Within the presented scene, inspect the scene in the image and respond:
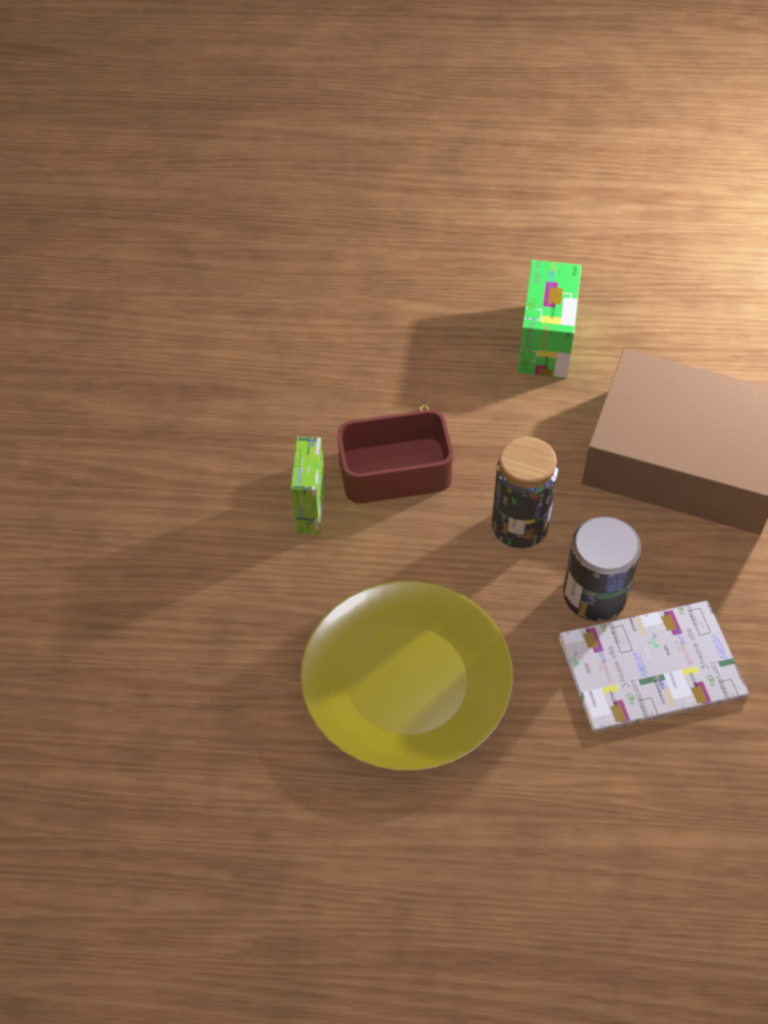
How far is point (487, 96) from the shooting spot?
199.6 centimetres

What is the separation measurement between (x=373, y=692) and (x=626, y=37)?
4.030 ft

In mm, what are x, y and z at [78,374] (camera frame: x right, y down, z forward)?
(-398, -179, 1688)

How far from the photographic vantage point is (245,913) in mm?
1285

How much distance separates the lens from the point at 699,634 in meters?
1.445

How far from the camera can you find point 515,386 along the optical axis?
166.6cm

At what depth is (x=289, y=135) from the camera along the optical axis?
195.1 cm

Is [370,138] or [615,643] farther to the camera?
[370,138]

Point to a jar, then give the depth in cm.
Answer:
[524, 492], 142.7 cm

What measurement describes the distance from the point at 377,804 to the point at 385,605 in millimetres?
232

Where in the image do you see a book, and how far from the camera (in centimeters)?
[652,666], 142.3 centimeters

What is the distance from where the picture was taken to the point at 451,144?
76.14 inches

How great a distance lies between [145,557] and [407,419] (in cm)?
35.5

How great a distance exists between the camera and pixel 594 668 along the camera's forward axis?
1422 mm

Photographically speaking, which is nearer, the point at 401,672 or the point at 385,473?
the point at 401,672

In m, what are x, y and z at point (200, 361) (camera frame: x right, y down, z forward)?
(-0.240, -0.197, 1.698)

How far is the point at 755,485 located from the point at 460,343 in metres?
0.441

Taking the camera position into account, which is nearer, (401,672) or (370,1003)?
(370,1003)

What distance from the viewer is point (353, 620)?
1457 millimetres
